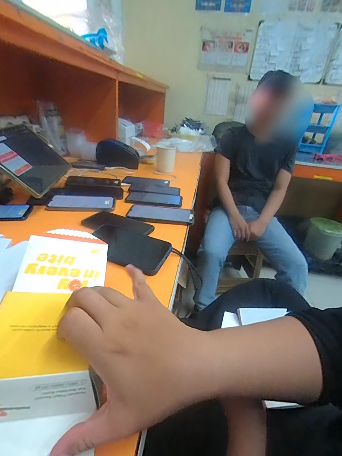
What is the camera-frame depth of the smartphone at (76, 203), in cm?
61.2
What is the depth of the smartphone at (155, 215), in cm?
58.7
